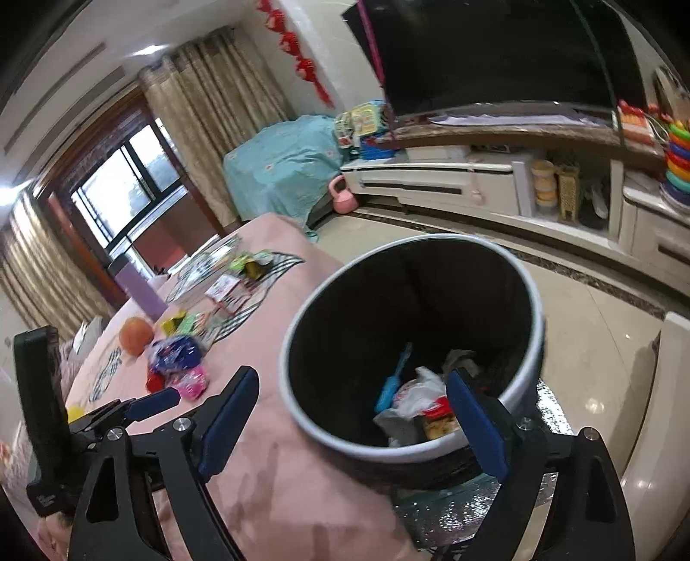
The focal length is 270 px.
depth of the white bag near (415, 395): 25.3 centimetres.
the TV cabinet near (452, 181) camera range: 96.8 centimetres.
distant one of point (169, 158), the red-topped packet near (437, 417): Point (169, 158).
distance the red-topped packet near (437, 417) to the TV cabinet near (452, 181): 101.8 centimetres.
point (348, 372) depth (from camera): 27.2 centimetres.
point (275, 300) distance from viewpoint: 33.5 centimetres.
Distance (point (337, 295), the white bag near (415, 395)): 13.1 centimetres.
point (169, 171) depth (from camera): 288.7 centimetres.
